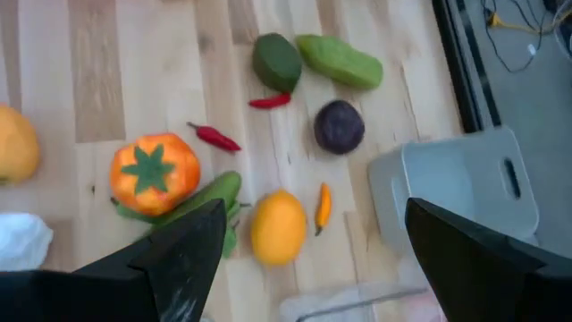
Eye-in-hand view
> Tapping the orange tomato at (x=155, y=166) on its left edge sends it which way, toward the centre or away from the centre of the image?
toward the centre
> To wedge a folded napkin into the gap between the green cucumber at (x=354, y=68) and the orange tomato at (x=155, y=166), which side of the green cucumber should it go against, from the camera's view: right or left?
left
